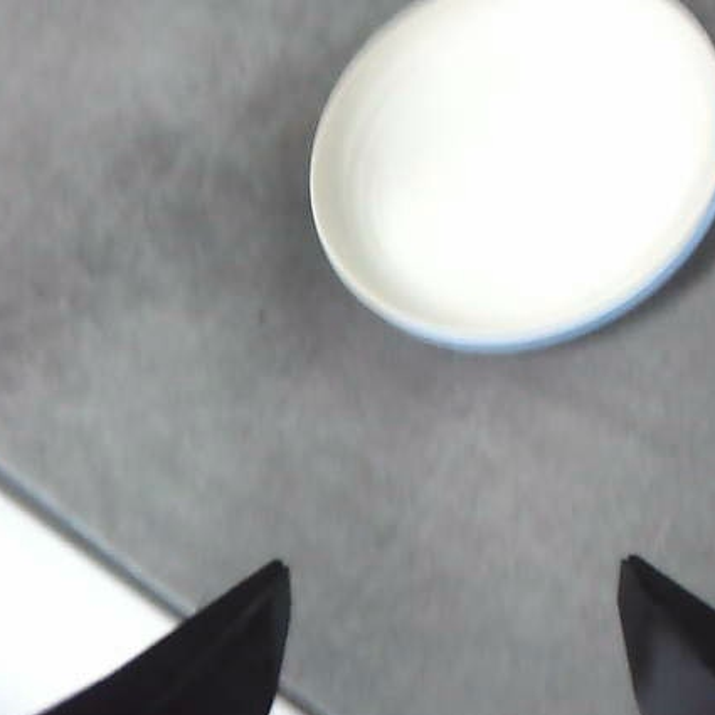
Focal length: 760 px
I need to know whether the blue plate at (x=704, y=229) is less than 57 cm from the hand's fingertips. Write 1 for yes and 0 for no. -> 1
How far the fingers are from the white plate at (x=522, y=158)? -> About 31 cm.
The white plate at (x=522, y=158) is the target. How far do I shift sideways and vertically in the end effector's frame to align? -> 4 cm right, 5 cm up.
